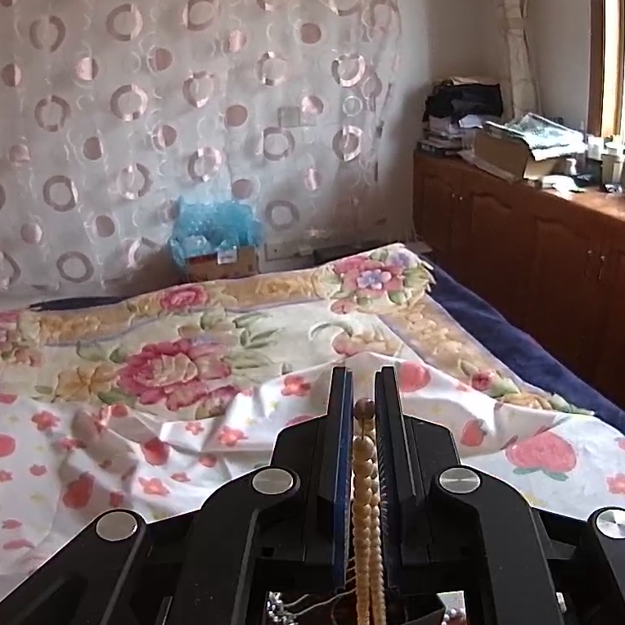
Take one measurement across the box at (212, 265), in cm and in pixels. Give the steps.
Real size ~ 28.9 cm
Opposite edges: (186, 269), (258, 260)
Size in the image = sqrt((258 - 186)**2 + (269 - 260)**2) = 73 px
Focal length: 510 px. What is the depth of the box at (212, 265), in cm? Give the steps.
Depth = focal length * real size / size in the image = 510 * 28.9 / 73 = 201.9 cm
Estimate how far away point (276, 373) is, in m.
1.09
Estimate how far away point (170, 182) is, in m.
1.95
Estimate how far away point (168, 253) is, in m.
2.02
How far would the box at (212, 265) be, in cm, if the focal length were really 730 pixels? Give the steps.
Depth = focal length * real size / size in the image = 730 * 28.9 / 73 = 289.0 cm
